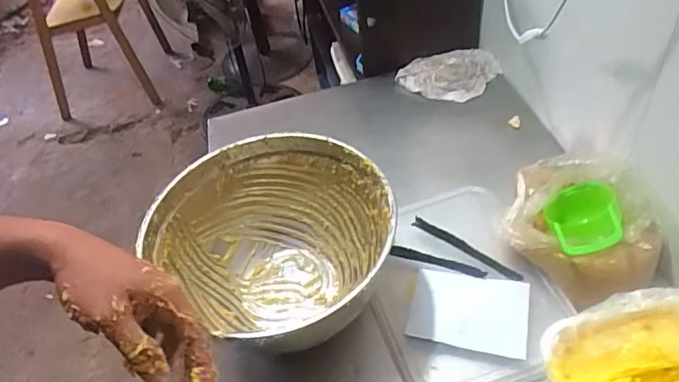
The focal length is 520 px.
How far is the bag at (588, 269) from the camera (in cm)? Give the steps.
Endpoints: (502, 232), (662, 231)
Real size: about 21.6 cm
Size in the image = sqrt((662 - 502)^2 + (232 - 231)^2) = 160 px
Distance = focal length * real size / size in the image = 520 * 21.6 / 160 = 70.2 cm
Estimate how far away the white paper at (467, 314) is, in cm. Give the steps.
Endpoints: (410, 306), (528, 321)
Real size: about 15.7 cm
Size in the image = sqrt((528 - 410)^2 + (321 - 306)^2) = 119 px
Distance = focal length * real size / size in the image = 520 * 15.7 / 119 = 68.6 cm
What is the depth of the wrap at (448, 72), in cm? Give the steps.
Endpoints: (399, 85), (499, 63)
Real size: about 21.1 cm
Size in the image = sqrt((499 - 399)^2 + (85 - 63)^2) = 102 px
Distance = focal length * real size / size in the image = 520 * 21.1 / 102 = 107.6 cm
